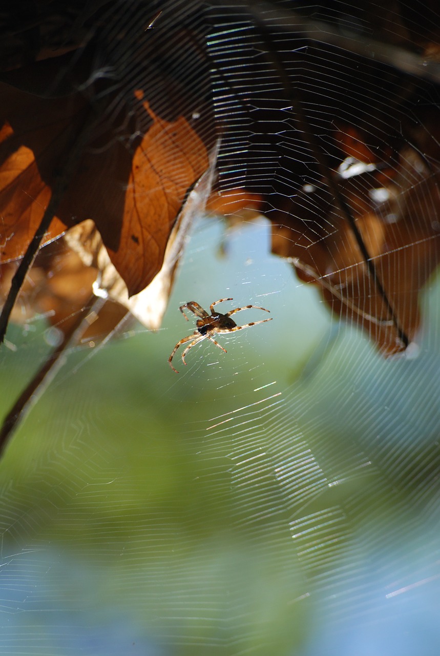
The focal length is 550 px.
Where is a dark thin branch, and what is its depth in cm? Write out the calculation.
Position in the image: (327, 170)
Edges: (256, 16), (406, 346)
Size in pixels = √((406 - 256)² + (346 - 16)²) = 362 px
Real size ≈ 9.5 cm
Distance = focal length × real size / size in pixels = 550 × 9.5 / 362 = 14.4 cm
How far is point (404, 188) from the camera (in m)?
0.163
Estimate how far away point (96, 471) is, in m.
0.210
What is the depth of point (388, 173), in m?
0.160
